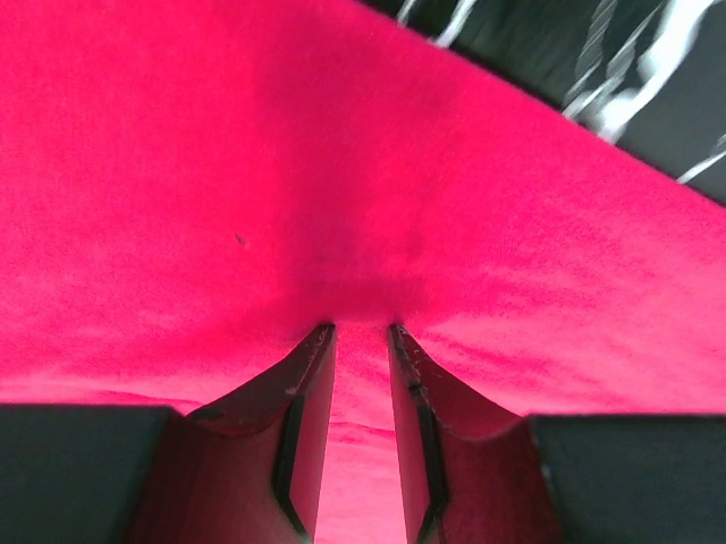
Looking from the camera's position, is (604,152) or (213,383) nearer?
(604,152)

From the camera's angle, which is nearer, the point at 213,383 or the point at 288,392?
the point at 288,392

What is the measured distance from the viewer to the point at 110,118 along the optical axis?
0.105 m

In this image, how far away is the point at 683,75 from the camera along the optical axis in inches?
4.39

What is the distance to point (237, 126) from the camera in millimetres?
109

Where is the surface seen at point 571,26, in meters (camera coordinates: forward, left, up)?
(0.103, -0.049, 0.059)

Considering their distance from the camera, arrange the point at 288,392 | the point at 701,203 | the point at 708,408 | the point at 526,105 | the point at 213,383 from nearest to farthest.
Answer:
the point at 288,392 < the point at 526,105 < the point at 701,203 < the point at 213,383 < the point at 708,408

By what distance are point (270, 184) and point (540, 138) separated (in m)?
0.073

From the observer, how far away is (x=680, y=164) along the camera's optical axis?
125mm

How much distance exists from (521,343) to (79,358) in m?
0.153

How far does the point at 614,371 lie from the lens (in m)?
0.174

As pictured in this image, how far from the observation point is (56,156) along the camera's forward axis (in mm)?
109

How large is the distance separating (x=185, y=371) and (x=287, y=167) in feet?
0.282

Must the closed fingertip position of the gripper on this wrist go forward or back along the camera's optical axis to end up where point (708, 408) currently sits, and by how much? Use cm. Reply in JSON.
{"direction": "forward", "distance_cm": 4.0}

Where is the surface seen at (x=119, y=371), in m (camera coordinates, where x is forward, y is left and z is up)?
(0.154, 0.086, -0.033)

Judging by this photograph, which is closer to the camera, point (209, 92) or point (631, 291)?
point (209, 92)

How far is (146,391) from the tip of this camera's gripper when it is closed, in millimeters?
83

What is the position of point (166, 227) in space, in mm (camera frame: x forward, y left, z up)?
(123, 56, 14)

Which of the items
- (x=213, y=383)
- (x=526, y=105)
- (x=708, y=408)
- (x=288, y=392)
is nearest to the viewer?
(x=288, y=392)

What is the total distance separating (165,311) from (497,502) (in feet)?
0.405

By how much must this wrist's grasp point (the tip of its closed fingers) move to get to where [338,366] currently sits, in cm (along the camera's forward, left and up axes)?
(1.0, 0.8, -1.3)

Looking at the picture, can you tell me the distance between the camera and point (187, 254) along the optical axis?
129 millimetres

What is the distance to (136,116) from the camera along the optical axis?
0.105 meters

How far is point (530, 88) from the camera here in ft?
0.360

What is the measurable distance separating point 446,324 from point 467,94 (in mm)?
74

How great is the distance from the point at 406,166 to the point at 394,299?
46 millimetres

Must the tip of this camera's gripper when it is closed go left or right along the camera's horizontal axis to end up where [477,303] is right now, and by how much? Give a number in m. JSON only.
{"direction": "right", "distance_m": 0.039}
